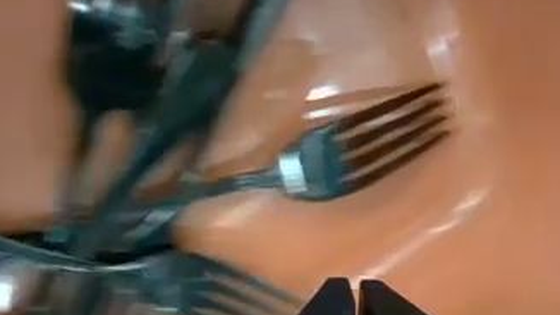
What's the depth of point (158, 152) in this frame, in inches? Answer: 7.1 inches
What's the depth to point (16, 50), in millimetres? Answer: 168 millimetres
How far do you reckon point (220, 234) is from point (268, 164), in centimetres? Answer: 3.0 centimetres
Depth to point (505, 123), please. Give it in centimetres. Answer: 19.4 centimetres
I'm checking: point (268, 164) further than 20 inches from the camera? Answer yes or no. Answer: no
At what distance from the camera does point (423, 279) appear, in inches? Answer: 8.4 inches
